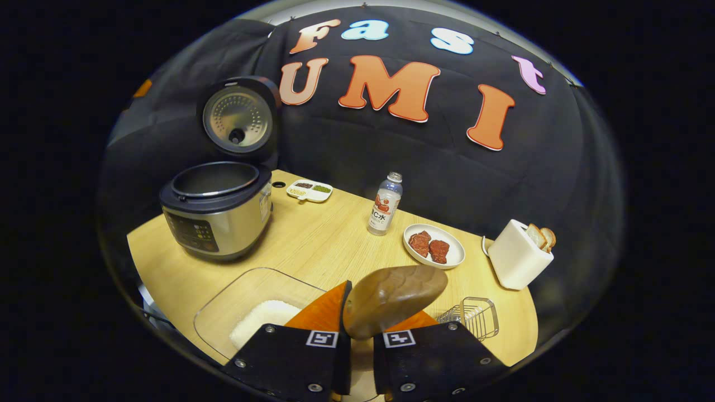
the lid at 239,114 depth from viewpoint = 283 millimetres
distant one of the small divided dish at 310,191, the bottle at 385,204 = the small divided dish
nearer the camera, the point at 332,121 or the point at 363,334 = the point at 363,334
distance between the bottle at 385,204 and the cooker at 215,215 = 382 millimetres
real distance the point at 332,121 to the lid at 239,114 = 459 millimetres
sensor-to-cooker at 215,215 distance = 199 millimetres
